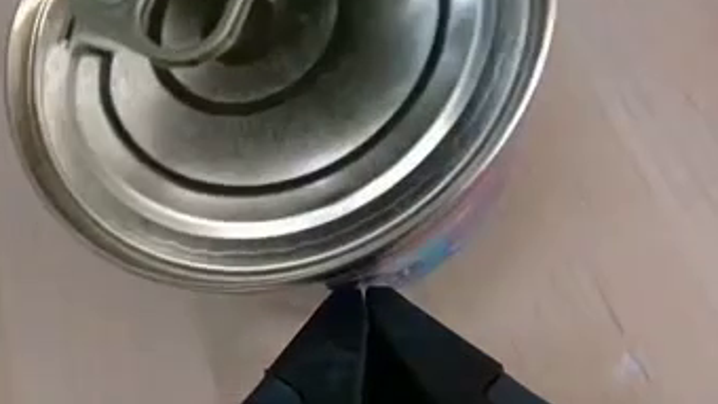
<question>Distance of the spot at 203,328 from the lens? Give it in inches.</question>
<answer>About 5.3 inches.</answer>
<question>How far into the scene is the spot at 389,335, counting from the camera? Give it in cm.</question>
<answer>About 8.7 centimetres.</answer>
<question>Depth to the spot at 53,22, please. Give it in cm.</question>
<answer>About 11.2 centimetres.</answer>
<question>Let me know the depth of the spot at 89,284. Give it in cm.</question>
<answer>About 14.4 centimetres.</answer>
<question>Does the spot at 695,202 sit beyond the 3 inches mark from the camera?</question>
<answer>Yep.</answer>
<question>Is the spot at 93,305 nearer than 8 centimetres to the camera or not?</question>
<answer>Nope.</answer>
